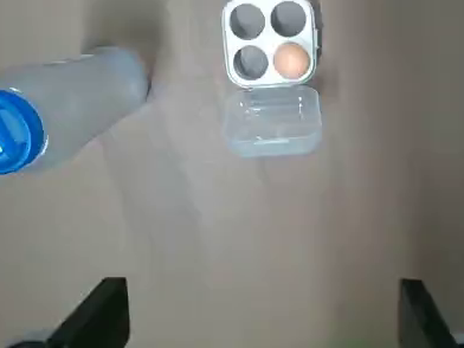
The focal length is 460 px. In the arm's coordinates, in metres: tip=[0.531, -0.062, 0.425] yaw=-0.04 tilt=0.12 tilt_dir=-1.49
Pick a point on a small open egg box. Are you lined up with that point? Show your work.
Small open egg box: pixel (271, 47)
Going straight down, the gripper lands at: (284, 99)
Offset right in the picture ≈ -0.013 m
Offset up in the picture ≈ 0.059 m
Picture right, in the arm's axes = (cos(yaw), sin(yaw)) = (cos(-0.04), sin(-0.04)) = (0.999, -0.040)
Picture up, in the arm's axes = (-sin(yaw), cos(yaw)) = (0.040, 0.999)
Move = offset right * picture right + offset up * picture up = -0.013 * (0.999, -0.040) + 0.059 * (0.040, 0.999) = (-0.011, 0.059) m
New position = tip + move = (0.531, -0.062) + (-0.011, 0.059) = (0.520, -0.003) m
Length of the move = sqrt((-0.011)^2 + 0.059^2) = 0.060 m
Lined up (within 0.02 m)? 0.060 >= 0.02, so no
